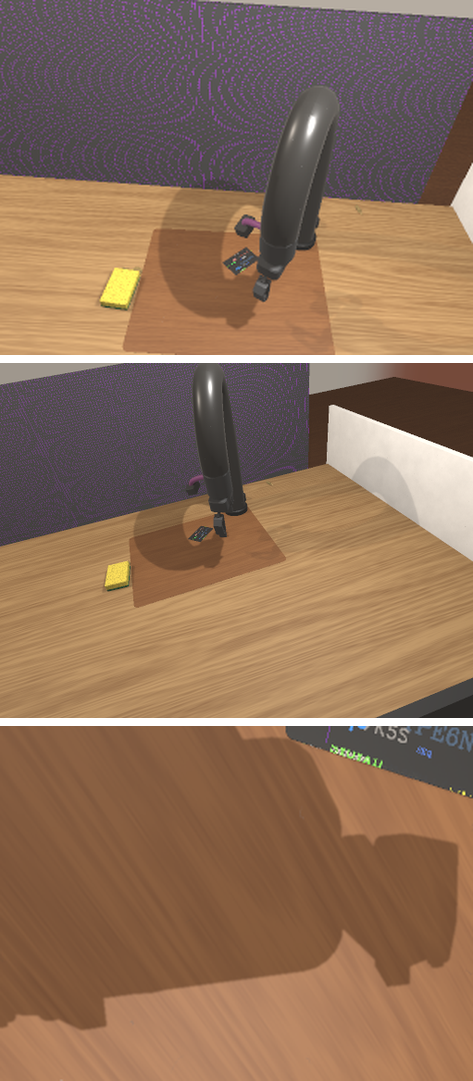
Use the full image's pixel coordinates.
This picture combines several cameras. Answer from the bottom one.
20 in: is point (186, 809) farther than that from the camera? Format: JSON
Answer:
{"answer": false}
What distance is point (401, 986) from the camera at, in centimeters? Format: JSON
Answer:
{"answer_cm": 21.9}
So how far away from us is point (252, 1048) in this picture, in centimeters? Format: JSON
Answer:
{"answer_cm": 21.9}
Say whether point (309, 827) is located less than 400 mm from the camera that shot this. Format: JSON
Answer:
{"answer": true}
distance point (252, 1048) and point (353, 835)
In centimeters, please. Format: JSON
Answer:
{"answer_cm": 8.7}
